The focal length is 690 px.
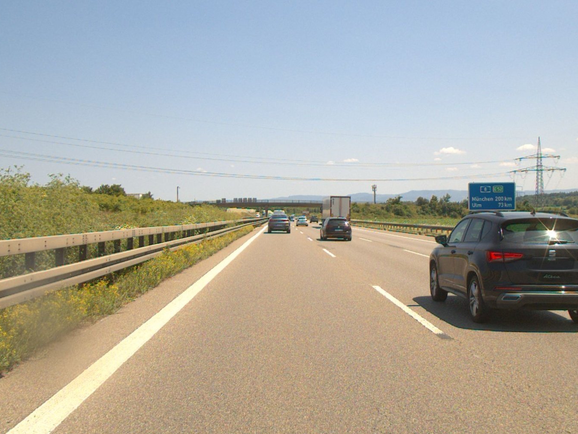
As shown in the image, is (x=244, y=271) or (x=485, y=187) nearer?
(x=244, y=271)

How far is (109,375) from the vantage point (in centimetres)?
657

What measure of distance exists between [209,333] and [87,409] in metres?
3.56

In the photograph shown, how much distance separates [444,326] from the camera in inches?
377

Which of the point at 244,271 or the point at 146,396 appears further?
the point at 244,271

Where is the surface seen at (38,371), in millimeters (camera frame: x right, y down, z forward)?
(-2384, 1402, 6643)

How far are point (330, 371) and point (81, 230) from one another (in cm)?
740

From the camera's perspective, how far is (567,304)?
815cm

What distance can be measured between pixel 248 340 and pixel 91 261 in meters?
4.15

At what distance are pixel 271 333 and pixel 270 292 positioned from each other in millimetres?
4639

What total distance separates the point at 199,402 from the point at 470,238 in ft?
20.8

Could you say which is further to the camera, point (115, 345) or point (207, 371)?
point (115, 345)

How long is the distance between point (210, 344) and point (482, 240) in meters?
4.85

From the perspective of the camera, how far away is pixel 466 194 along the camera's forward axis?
52.1 m

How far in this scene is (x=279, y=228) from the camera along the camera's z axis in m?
59.0

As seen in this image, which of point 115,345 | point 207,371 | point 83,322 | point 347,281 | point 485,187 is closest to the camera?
point 207,371

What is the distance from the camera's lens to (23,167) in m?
13.6

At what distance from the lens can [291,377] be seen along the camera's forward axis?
21.6 ft

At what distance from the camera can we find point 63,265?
10.8 metres

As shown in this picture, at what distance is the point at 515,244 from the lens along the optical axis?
8.71 meters

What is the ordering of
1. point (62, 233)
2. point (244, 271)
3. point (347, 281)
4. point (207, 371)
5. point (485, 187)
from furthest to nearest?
1. point (485, 187)
2. point (244, 271)
3. point (347, 281)
4. point (62, 233)
5. point (207, 371)

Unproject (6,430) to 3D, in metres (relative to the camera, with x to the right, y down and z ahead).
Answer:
(-1.98, 1.42, 4.89)

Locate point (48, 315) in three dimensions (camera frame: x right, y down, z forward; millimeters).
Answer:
(-2753, 1076, 7969)
